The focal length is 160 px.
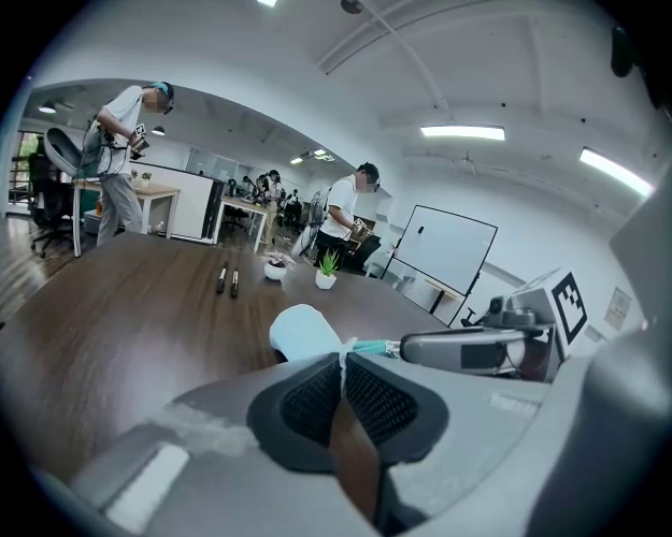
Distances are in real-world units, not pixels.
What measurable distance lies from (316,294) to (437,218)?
2.11m

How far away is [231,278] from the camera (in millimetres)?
360

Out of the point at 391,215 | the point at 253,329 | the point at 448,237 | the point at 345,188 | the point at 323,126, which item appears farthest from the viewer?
the point at 391,215

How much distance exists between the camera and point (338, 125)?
89.20 inches

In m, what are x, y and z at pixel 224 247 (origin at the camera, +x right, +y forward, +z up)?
(-1.756, 2.258, 0.334)

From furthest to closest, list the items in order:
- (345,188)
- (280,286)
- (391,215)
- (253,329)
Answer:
(391,215) > (345,188) > (280,286) > (253,329)

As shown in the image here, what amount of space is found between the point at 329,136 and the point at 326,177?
108.20 inches

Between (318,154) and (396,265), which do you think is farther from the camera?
(318,154)

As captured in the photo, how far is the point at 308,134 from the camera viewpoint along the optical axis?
6.980 ft

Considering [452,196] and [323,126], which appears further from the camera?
[452,196]

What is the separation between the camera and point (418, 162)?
3.03m

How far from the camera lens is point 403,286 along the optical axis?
3305mm

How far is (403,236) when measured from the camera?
2.25 meters

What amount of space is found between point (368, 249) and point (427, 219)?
1.59 m

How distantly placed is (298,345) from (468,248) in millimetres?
2104

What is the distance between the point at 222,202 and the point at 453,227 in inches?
126.01

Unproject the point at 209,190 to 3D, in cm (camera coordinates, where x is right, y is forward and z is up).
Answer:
(-173.4, 177.7, 107.1)

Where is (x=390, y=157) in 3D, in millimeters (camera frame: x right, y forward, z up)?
(1190, 3056, 2449)

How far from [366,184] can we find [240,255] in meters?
1.39

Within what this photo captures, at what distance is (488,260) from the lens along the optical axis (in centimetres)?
210.0

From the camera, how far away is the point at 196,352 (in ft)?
0.54

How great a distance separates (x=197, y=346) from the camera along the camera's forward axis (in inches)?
6.80

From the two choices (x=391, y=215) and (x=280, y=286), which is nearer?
(x=280, y=286)
